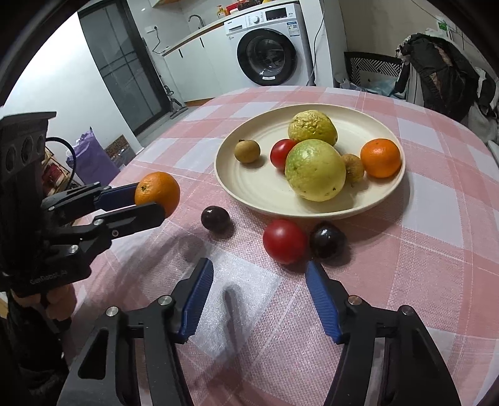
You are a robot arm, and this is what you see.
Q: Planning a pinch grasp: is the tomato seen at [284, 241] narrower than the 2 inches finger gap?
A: yep
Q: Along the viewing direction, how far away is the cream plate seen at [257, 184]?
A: The camera is 18.7 centimetres from the cream plate seen at [257, 184].
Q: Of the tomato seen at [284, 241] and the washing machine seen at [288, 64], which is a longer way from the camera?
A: The washing machine is more distant.
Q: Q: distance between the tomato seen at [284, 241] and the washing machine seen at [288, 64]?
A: My estimate is 137.3 centimetres.
